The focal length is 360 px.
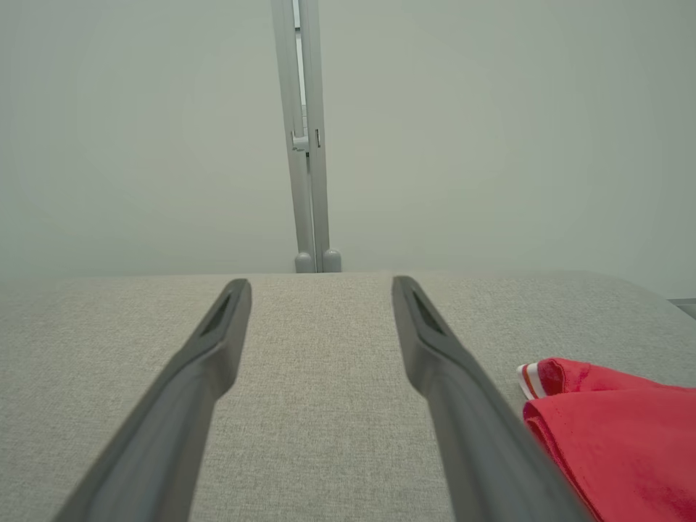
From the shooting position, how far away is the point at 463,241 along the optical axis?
781mm

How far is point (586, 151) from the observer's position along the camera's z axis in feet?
2.335

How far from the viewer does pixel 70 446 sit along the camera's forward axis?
0.229 metres

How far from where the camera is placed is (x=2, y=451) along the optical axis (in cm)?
22.3

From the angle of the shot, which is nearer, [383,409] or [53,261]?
[383,409]

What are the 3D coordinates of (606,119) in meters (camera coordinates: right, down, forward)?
(0.472, -0.259, 0.687)

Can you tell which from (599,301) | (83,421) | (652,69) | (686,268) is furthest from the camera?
(686,268)

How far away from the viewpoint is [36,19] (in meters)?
0.537

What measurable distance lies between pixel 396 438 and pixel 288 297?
0.204 metres

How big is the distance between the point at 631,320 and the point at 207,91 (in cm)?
69.5

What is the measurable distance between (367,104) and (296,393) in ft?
1.815

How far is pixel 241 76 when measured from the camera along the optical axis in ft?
2.021

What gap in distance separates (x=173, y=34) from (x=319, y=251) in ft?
1.598

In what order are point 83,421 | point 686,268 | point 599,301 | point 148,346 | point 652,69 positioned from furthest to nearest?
point 686,268, point 652,69, point 599,301, point 148,346, point 83,421

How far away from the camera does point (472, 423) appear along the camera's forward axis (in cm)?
6.9

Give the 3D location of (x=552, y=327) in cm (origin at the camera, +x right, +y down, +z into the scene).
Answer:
(19.1, 6.3, 35.4)

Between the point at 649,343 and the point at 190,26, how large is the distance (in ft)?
2.487

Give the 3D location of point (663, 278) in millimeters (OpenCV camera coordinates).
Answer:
(698, 39, 841)

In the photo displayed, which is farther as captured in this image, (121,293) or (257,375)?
(121,293)

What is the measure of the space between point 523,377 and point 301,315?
20.2 centimetres

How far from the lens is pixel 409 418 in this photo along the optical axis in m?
0.257

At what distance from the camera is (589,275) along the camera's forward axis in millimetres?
465

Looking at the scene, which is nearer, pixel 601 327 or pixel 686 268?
pixel 601 327
